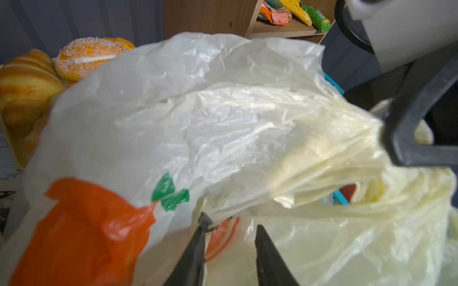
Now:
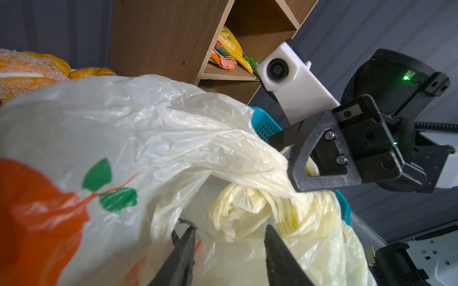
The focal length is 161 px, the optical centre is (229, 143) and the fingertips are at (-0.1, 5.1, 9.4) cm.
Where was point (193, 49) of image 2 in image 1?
[240, 6]
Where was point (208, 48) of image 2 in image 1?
[256, 2]
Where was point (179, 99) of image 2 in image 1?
[218, 59]
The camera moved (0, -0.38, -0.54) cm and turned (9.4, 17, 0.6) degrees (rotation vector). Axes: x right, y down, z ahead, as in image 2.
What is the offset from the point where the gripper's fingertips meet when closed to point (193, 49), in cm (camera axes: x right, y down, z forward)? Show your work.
Match in image 1: (240, 6)
Lens distortion: small
With the camera's turn undone = (240, 6) rotated by (-9.4, -17, -0.6) degrees = (192, 44)
Shift in y = 44 − 49 = -5 px, too small to triangulate
Depth ≈ 25.9 cm
Right of the camera ≈ -5.8 cm
Down from the camera ≈ -14.2 cm
From the fingertips = (right, down, depth) − fingertips = (-5.8, -14.2, 25.9) − (-0.1, 5.1, 9.4) = (-5.7, -19.3, 16.5) cm
Would closing now pinch that exact spot? no
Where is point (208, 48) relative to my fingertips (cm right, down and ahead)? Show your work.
Match in image 1: (256, 2)
Lens distortion: small
With the camera's turn undone = (256, 2) rotated by (-9.4, -17, -0.6) degrees = (206, 44)
Shift in y = 44 − 48 = -4 px, too small to triangulate
Depth ≈ 24.5 cm
Right of the camera ≈ -3.2 cm
Down from the camera ≈ -13.5 cm
From the fingertips = (right, down, depth) − fingertips = (-3.2, -13.5, 24.5) − (-0.1, 5.1, 9.4) = (-3.1, -18.6, 15.1) cm
Would closing now pinch that exact spot? no
